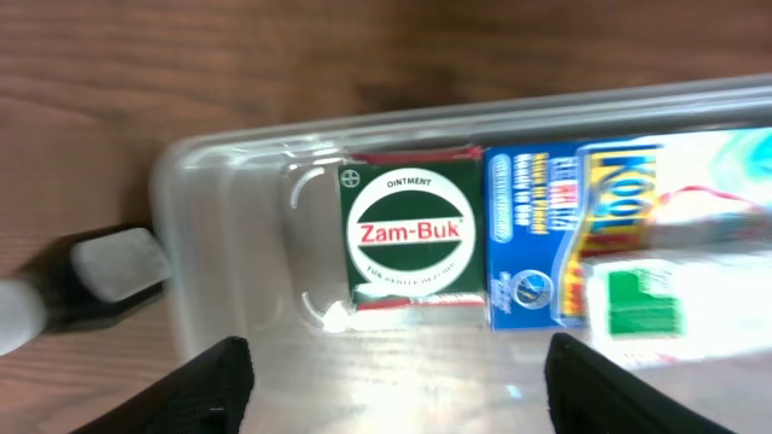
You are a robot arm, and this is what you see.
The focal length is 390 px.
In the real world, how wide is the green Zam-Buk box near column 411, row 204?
approximately 6.1 cm
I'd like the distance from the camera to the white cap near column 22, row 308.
approximately 15.6 cm
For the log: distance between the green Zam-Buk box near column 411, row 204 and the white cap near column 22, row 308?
approximately 16.4 cm
